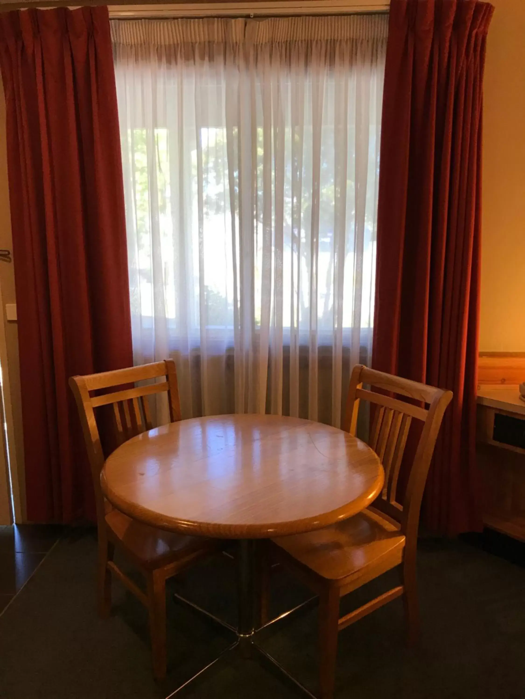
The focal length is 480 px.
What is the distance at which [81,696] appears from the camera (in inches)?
59.9

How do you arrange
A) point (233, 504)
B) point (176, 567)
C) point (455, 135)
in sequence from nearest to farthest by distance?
point (233, 504) → point (176, 567) → point (455, 135)

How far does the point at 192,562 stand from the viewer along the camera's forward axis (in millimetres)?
1569

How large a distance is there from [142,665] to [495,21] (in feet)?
9.71

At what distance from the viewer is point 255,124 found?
217 centimetres

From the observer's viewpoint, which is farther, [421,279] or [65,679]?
[421,279]

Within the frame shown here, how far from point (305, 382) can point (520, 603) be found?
129 centimetres

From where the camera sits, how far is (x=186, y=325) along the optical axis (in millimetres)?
2326

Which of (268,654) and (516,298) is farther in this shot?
(516,298)

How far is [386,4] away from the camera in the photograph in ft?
6.64

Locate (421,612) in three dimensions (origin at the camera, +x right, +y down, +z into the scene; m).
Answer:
(0.63, 1.04, 1.90)

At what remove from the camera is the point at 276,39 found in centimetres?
214

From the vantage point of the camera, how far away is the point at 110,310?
2221 millimetres

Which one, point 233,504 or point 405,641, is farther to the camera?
point 405,641

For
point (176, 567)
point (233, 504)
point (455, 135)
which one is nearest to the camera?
point (233, 504)

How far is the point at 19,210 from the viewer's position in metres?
2.16

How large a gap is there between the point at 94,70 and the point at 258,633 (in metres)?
2.37

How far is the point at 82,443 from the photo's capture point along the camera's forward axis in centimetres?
234

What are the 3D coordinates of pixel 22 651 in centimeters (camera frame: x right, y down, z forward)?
(-85, 107, 170)

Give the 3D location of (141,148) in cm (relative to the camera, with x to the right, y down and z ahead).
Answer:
(-56, -94, 223)

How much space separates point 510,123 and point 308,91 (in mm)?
941

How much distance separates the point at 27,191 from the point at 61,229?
0.21 metres

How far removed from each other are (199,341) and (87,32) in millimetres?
1424
